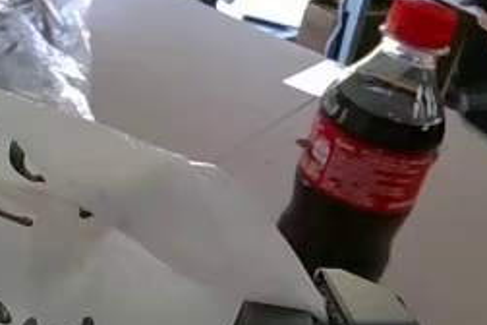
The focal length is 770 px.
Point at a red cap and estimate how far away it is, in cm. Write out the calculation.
Pixel: (424, 24)
Edges: (391, 13), (455, 34)
Apparent size = √((455 - 391)² + (34 - 13)²) = 67 px
Physical size ≈ 2.9 cm
Depth = focal length · physical size / apparent size = 770 · 2.9 / 67 = 33.3 cm
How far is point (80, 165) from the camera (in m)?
0.111
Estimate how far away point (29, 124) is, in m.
0.112
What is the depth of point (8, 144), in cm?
11.1
